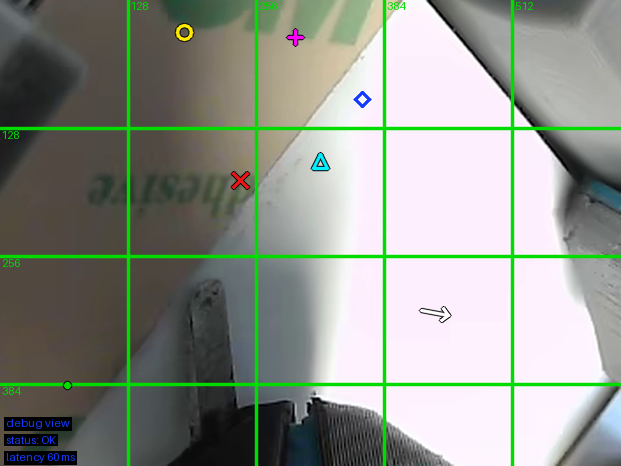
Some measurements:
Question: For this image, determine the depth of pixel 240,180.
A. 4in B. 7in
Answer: A

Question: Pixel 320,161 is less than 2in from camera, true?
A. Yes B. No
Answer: B

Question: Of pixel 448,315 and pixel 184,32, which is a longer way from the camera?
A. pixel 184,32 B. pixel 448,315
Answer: B

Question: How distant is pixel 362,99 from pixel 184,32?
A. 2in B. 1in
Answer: B

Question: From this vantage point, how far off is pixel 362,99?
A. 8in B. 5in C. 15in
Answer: B

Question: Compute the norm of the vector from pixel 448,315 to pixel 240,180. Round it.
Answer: 2in

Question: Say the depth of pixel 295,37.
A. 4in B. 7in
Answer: A

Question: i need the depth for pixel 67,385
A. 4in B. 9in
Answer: A

